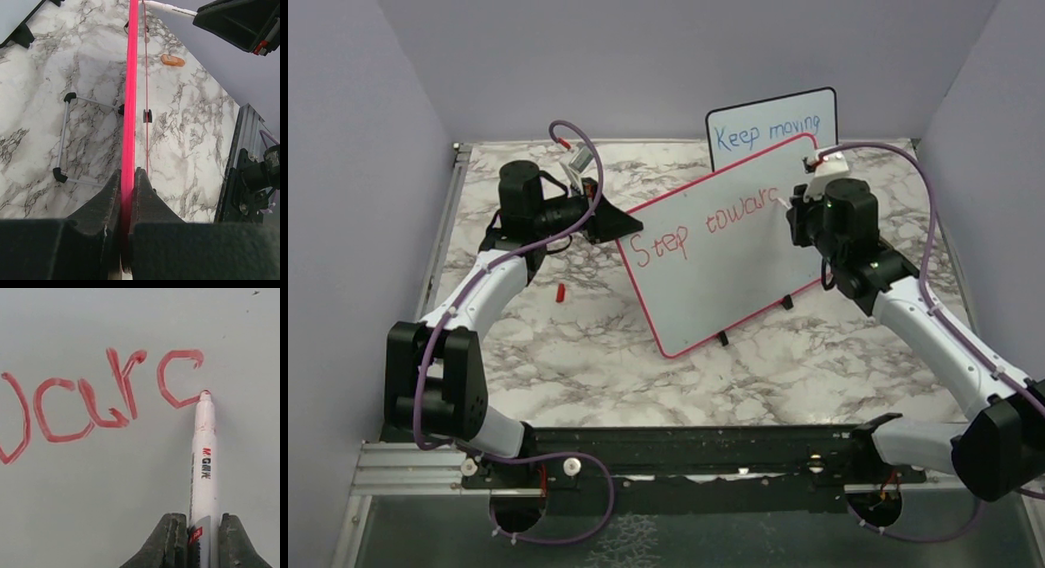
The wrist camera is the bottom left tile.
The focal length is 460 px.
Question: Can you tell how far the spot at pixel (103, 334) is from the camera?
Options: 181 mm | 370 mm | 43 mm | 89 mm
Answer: 181 mm

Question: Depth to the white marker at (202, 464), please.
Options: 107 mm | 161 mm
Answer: 161 mm

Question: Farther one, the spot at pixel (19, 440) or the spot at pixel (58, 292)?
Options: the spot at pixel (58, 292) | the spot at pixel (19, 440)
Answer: the spot at pixel (19, 440)

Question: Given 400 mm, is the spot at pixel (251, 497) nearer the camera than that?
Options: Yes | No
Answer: Yes

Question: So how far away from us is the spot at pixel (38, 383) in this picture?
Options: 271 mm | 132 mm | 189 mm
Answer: 189 mm

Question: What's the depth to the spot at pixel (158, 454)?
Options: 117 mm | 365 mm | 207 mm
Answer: 207 mm

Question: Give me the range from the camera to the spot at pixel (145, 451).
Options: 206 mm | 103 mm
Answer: 206 mm

